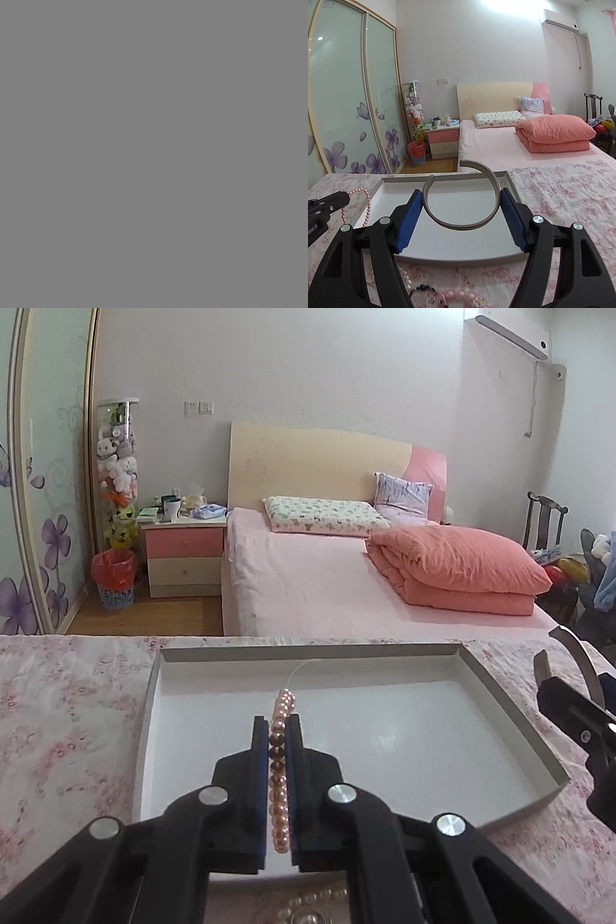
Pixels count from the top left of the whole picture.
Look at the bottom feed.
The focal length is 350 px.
<question>Taking the white tray at (519, 721) as the reference, how far behind it is the point at (100, 643) in depth?</question>
<answer>By about 0.061 meters.</answer>
<question>From the camera, how far is the point at (505, 849)?</question>
<answer>Close to 0.192 meters.</answer>
<question>For this image, determine the depth of the point at (239, 596).</question>
<answer>The camera is 1.211 meters from the point at (239, 596).</answer>
<question>Tell me how far into the scene the point at (499, 472) sits, measured from the camera.</question>
<answer>It's roughly 2.428 meters from the lens.</answer>
